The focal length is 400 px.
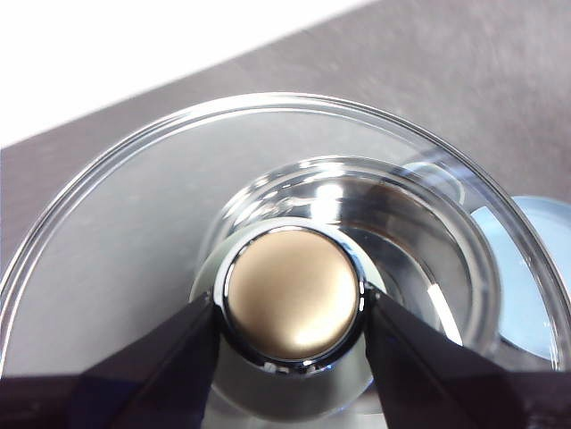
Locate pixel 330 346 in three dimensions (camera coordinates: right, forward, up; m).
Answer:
(0.010, 0.103, -0.033)

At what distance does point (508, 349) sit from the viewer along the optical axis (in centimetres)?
41.7

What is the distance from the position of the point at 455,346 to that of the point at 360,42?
0.748 m

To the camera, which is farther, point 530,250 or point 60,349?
point 60,349

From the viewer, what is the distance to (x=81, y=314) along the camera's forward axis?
45.9 cm

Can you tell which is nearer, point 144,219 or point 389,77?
point 144,219

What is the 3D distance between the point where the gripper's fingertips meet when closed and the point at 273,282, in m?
0.025

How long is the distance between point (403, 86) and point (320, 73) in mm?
141

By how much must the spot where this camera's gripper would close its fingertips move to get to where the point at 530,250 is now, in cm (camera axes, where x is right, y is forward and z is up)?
(10.0, 3.8, 1.2)

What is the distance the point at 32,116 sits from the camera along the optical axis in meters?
0.611

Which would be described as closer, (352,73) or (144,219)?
(144,219)

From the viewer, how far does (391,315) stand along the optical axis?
105mm

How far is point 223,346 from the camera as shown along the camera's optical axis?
0.119 metres

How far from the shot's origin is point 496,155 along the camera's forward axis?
1.873ft

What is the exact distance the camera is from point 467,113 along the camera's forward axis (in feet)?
2.042

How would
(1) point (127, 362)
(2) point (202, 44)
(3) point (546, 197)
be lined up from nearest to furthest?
(1) point (127, 362) < (3) point (546, 197) < (2) point (202, 44)

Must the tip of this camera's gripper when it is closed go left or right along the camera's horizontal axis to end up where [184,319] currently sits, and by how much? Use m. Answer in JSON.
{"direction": "left", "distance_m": 0.027}

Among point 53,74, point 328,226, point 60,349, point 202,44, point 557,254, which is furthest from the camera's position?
point 202,44

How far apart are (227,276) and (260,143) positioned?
0.454 metres

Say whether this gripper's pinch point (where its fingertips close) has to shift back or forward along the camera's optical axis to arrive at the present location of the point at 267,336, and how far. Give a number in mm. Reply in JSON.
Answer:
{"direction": "back", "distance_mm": 29}

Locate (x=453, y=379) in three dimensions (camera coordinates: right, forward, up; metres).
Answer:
(0.029, 0.074, -0.030)

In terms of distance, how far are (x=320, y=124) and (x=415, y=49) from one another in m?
0.315

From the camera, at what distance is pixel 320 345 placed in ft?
0.338

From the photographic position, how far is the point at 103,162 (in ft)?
0.572

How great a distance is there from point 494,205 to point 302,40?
66.7cm

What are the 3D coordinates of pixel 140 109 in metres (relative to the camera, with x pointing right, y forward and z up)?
(-0.249, 0.667, 0.173)

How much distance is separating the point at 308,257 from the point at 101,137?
24.23 inches
